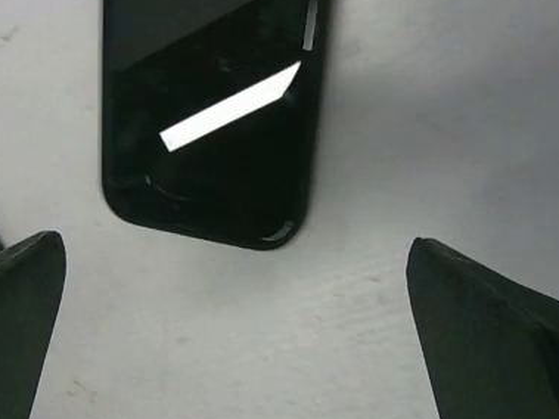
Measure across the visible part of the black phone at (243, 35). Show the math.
Physical size ≈ 7.5 cm
Endpoints: (104, 33), (326, 37)
Apparent size = √((326 - 104)² + (37 - 33)²) = 222 px
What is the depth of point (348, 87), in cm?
18.2
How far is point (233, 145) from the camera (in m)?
0.191
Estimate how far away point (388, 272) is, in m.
0.193
